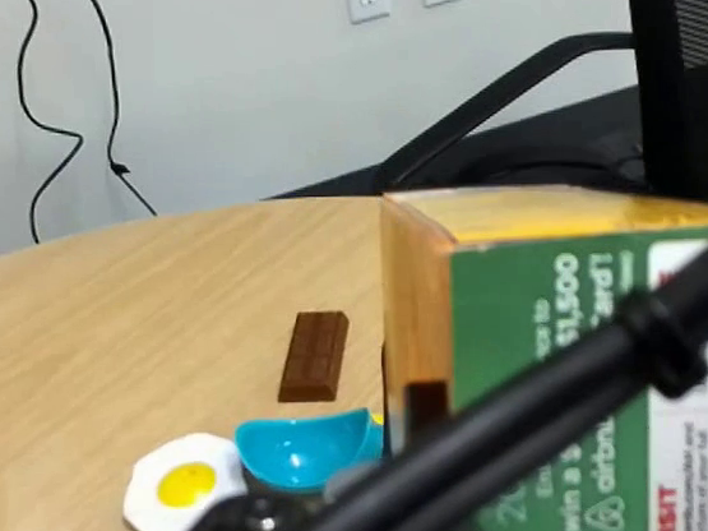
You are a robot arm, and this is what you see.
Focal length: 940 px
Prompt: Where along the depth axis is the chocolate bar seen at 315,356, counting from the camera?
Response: 53.0 cm

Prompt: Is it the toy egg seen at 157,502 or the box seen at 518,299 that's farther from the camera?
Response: the toy egg

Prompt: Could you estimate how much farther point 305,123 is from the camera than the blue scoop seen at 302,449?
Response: 112.7 cm

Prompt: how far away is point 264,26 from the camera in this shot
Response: 146.8 cm

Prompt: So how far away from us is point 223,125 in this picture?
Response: 153.6 cm

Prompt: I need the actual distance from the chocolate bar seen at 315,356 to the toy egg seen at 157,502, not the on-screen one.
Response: 12.0 cm

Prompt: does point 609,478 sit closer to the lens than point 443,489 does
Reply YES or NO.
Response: NO

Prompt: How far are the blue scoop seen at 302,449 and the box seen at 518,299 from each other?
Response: 34.7 cm

